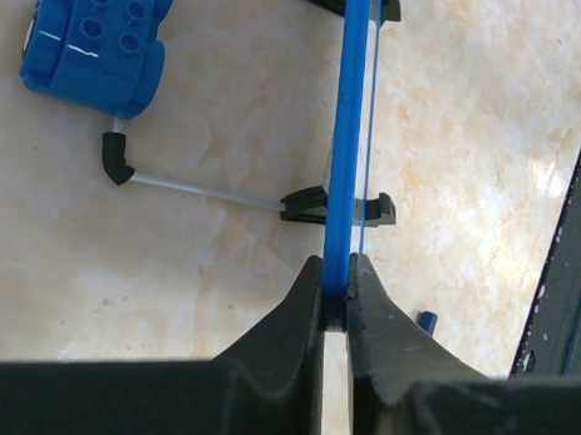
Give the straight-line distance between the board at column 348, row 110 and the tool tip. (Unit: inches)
Close to 1.8 inches.
